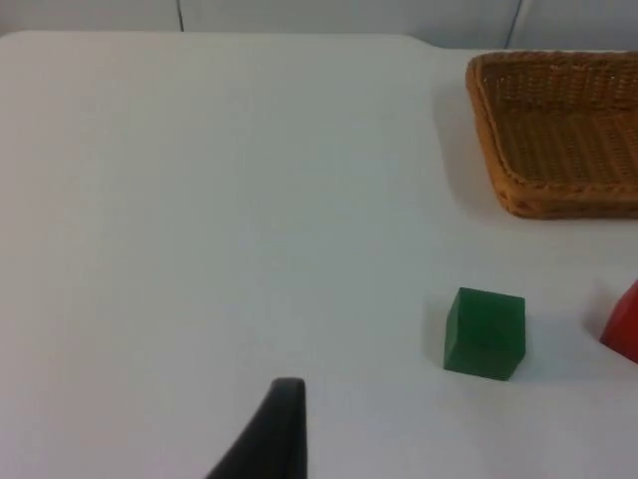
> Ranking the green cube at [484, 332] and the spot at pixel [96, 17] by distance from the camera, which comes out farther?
the spot at pixel [96, 17]
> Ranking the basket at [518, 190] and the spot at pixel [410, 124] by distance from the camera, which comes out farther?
the spot at pixel [410, 124]
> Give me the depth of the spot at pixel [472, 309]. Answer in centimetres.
45.9 cm
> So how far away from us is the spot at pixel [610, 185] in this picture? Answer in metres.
0.521 m
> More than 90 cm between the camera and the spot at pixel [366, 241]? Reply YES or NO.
NO
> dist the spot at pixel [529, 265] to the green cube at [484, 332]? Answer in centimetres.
12.6 cm
